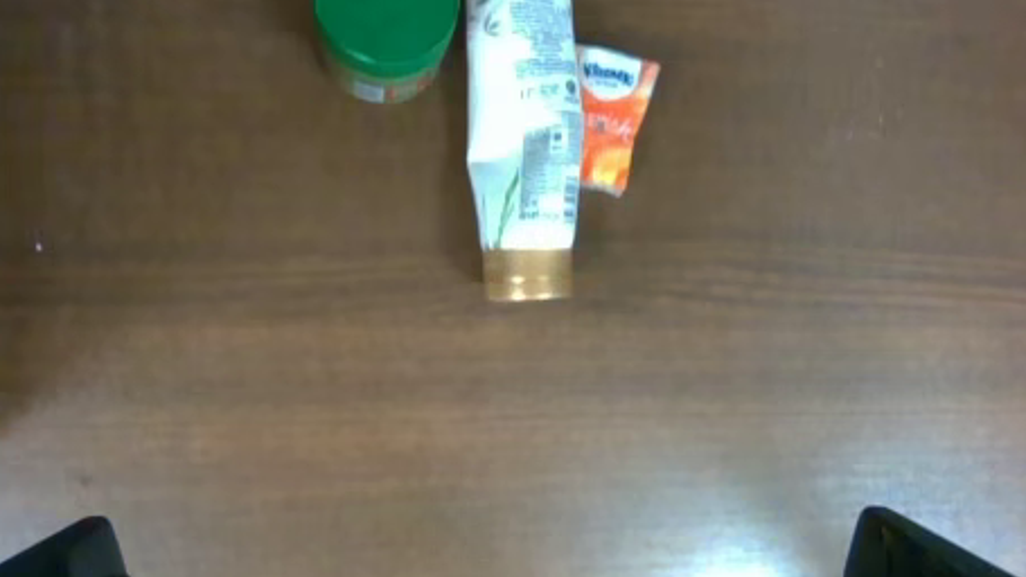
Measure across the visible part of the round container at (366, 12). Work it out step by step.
Real span ≈ 6.4 cm
Endpoints: (316, 12), (458, 12)
Span in pixels = 458 - 316 = 142 px
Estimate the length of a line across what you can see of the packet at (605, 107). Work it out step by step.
Real span ≈ 7.6 cm
Endpoints: (583, 185), (621, 55)
Span in pixels = √((621 - 583)² + (185 - 55)²) = 135 px
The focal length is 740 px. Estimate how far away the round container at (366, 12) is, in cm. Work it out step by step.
Depth = focal length · real span / span in pixels = 740 · 6.4 / 142 = 33.4 cm
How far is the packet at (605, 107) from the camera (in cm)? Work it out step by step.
Depth = focal length · real span / span in pixels = 740 · 7.6 / 135 = 41.7 cm
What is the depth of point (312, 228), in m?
0.409
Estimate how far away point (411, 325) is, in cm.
41.9
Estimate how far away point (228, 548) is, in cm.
40.7
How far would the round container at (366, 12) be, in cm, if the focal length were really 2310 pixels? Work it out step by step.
Depth = focal length · real span / span in pixels = 2310 · 6.4 / 142 = 104.1 cm
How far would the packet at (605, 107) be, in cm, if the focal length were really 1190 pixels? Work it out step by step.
Depth = focal length · real span / span in pixels = 1190 · 7.6 / 135 = 67.0 cm
